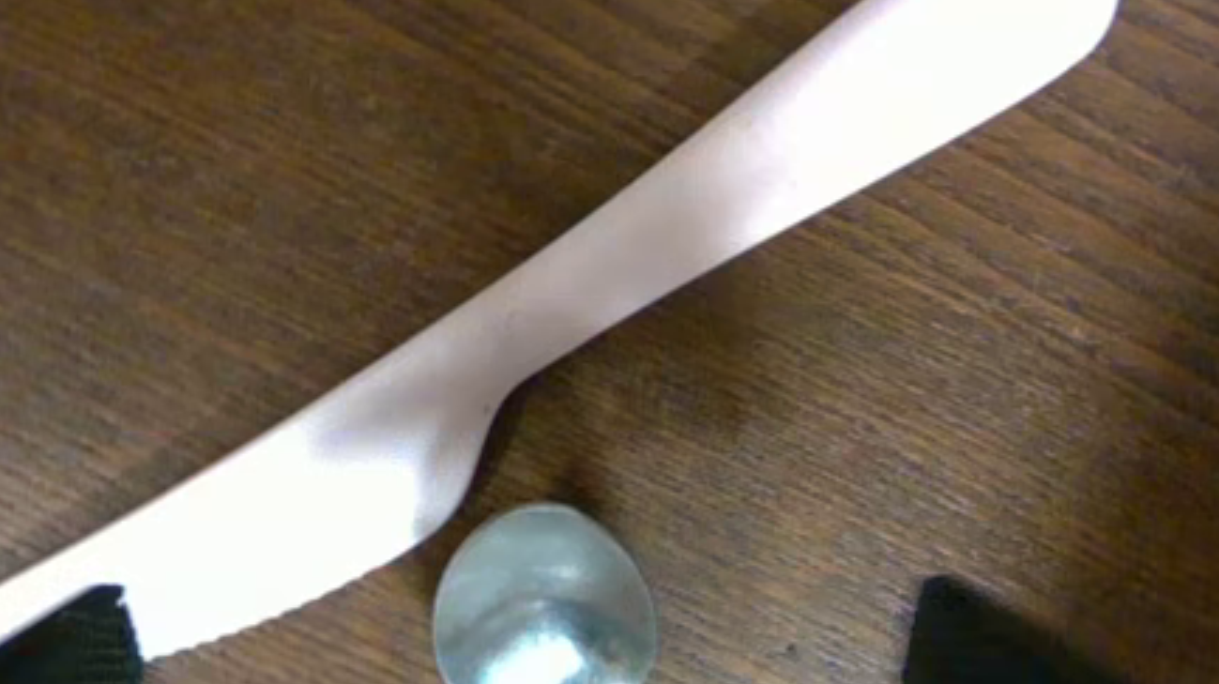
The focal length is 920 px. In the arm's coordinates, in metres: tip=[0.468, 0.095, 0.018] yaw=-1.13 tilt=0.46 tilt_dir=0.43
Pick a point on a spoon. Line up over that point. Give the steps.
Spoon: pixel (541, 606)
Going straight down, the gripper lands at: (523, 594)
Error right in the picture ≈ 0.002 m
Error up in the picture ≈ -0.001 m
Picture right, in the arm's axes = (cos(yaw), sin(yaw)) = (cos(-1.13), sin(-1.13)) = (0.427, -0.904)
Picture up, in the arm's axes = (-sin(yaw), cos(yaw)) = (0.904, 0.427)
Move = error right * picture right + error up * picture up = 0.002 * (0.427, -0.904) + (-0.001) * (0.904, 0.427) = (0.000, -0.002) m
Goal = tip + move = (0.468, 0.095) + (0.000, -0.002) = (0.468, 0.093) m
Distance to move = sqrt(0.000^2 + (-0.002)^2) = 0.002 m
Lined up before moving (within 0.02 m)? 0.002 < 0.02, so yes
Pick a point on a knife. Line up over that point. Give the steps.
Knife: pixel (981, 23)
Going straight down, the gripper lands at: (523, 594)
Error right in the picture ≈ 0.058 m
Error up in the picture ≈ 0.071 m
Picture right, in the arm's axes = (cos(yaw), sin(yaw)) = (cos(-1.13), sin(-1.13)) = (0.427, -0.904)
Picture up, in the arm's axes = (-sin(yaw), cos(yaw)) = (0.904, 0.427)
Move = error right * picture right + error up * picture up = 0.058 * (0.427, -0.904) + 0.071 * (0.904, 0.427) = (0.089, -0.022) m
Goal = tip + move = (0.468, 0.095) + (0.089, -0.022) = (0.557, 0.073) m
Distance to move = sqrt(0.089^2 + (-0.022)^2) = 0.092 m
Lined up before moving (within 0.02 m)? 0.092 >= 0.02, so no
